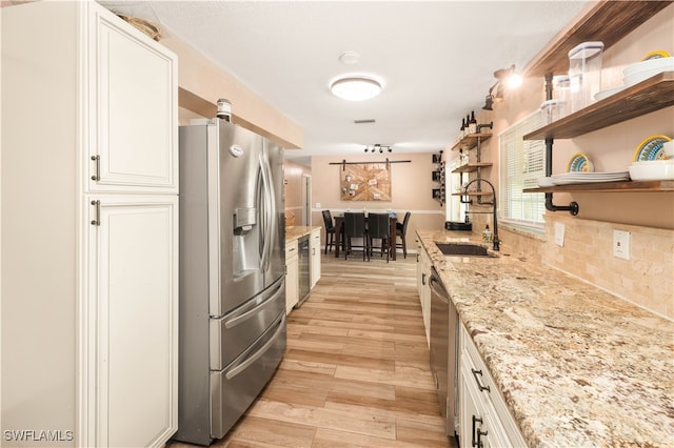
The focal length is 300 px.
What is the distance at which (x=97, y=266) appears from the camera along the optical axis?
1.11 meters

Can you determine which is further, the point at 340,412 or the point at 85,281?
the point at 340,412

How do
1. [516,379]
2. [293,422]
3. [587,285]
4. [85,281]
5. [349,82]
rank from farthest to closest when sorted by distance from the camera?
[349,82]
[293,422]
[587,285]
[85,281]
[516,379]

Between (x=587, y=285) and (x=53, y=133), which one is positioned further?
(x=587, y=285)

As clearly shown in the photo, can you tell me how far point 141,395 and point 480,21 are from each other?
8.32 feet

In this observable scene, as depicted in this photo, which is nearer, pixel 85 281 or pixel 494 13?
pixel 85 281

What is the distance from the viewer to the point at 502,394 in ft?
2.20

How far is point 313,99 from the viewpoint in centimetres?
308

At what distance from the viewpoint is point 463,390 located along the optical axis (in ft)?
4.06

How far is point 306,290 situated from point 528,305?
2.93 meters

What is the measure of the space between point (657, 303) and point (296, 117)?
3.54m

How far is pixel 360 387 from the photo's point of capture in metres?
2.07

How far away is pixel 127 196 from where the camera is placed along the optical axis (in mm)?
1223

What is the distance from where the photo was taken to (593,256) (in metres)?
1.40

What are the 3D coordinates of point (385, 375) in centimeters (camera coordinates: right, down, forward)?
(35, 110, 220)

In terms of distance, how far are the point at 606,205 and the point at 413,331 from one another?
6.60ft

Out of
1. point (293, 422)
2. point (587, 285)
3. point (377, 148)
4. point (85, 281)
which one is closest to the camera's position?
point (85, 281)

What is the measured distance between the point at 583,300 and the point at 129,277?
1842 mm

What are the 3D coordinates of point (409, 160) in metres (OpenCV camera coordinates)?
(1.67, -1.48, 7.05)

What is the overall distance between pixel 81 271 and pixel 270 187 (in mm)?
1121

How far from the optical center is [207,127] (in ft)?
4.98

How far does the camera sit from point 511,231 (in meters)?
2.46

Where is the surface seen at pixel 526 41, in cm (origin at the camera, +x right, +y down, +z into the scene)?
(119, -115, 192)
